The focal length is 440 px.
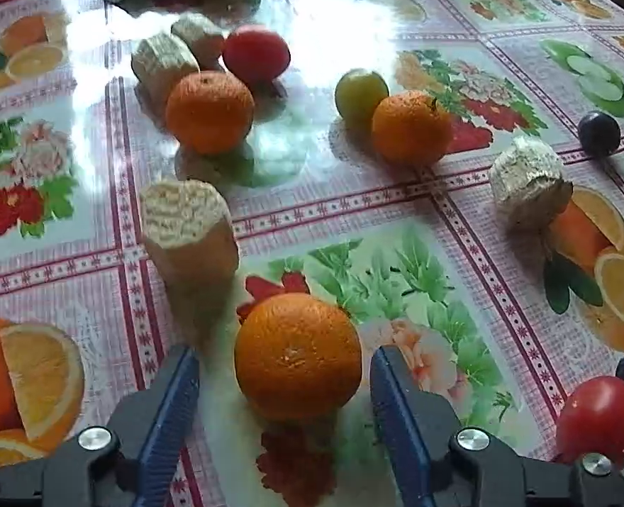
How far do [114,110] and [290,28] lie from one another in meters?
0.119

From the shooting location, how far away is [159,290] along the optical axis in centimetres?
13.6

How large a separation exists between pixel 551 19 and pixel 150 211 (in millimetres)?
358

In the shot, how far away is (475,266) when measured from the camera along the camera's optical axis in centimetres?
15.4

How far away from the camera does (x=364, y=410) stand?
120mm

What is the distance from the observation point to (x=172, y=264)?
4.67 inches

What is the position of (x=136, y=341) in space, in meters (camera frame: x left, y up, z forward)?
(0.054, -0.027, 0.125)

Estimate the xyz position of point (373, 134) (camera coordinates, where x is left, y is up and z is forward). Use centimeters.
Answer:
(-2.6, 4.9, 17.4)

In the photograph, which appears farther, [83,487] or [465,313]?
[465,313]

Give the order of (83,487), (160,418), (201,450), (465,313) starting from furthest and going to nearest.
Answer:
(465,313), (201,450), (160,418), (83,487)

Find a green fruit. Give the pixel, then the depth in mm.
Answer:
(361, 96), 180 mm

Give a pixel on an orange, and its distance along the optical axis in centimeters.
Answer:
(298, 357), 10.2 centimeters

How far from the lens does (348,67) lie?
0.222m

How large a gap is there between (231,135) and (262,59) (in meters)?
0.054

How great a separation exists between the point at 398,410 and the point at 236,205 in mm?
98

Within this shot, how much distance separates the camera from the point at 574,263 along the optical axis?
0.526 feet

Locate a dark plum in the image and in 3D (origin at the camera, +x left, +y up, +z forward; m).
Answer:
[599,135], at (-0.159, 0.063, 0.195)

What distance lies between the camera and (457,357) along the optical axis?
13.3cm

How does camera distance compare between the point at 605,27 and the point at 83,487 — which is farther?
the point at 605,27

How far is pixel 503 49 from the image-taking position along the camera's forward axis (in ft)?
0.836
